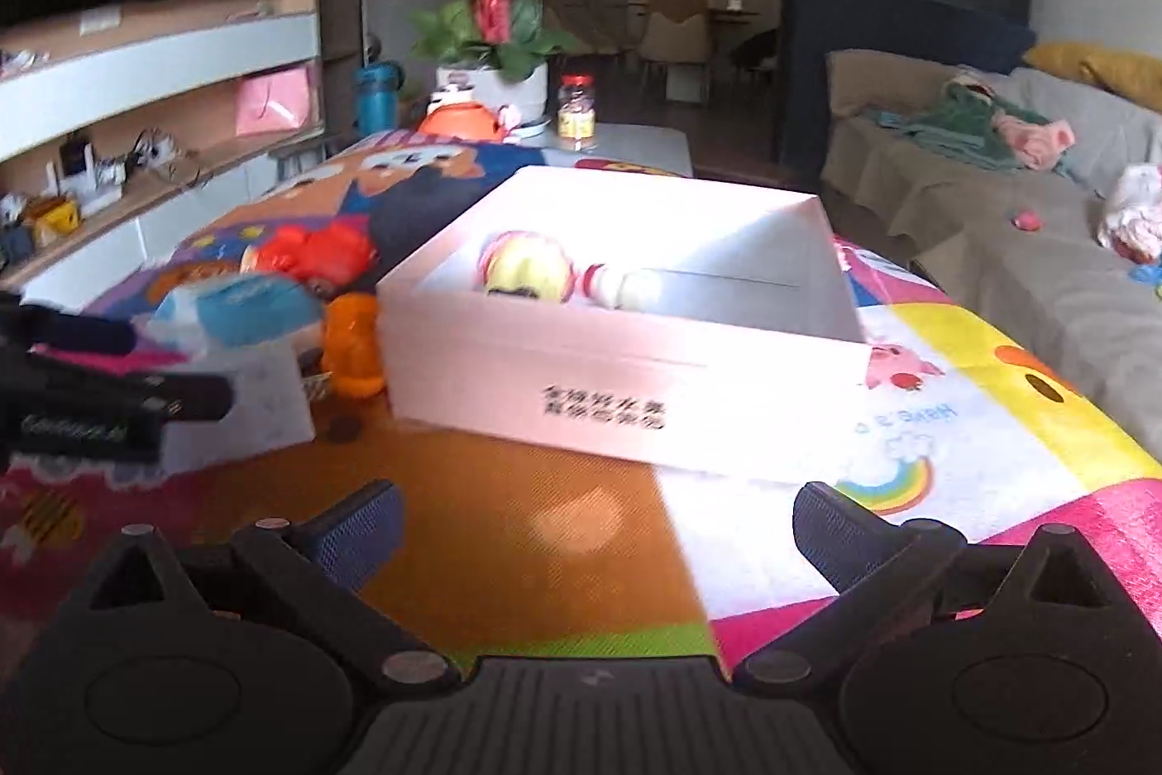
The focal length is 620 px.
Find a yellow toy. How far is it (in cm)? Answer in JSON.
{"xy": [527, 270], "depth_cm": 31.6}
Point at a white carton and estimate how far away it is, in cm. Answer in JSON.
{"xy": [630, 377], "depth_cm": 23.2}
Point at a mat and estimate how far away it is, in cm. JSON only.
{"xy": [506, 526], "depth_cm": 21.9}
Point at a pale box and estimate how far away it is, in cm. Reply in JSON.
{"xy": [250, 402], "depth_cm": 22.9}
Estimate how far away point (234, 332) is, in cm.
26.0
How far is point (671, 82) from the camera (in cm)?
402.4
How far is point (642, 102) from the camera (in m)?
3.98
